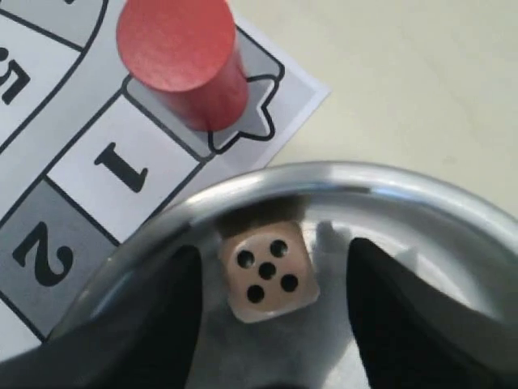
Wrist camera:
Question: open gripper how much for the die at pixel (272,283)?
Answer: Approximately 2.8 centimeters

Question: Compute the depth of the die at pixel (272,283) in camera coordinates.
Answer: Approximately 12.9 centimeters

